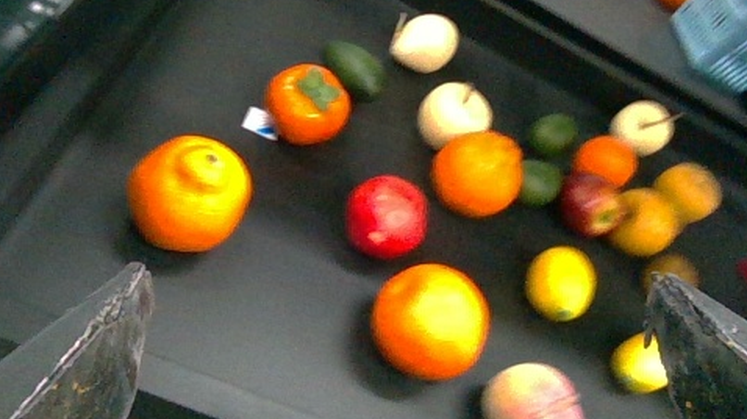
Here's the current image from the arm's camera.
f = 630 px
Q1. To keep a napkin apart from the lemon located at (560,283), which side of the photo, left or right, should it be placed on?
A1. left

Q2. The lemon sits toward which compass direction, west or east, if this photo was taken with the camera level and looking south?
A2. west

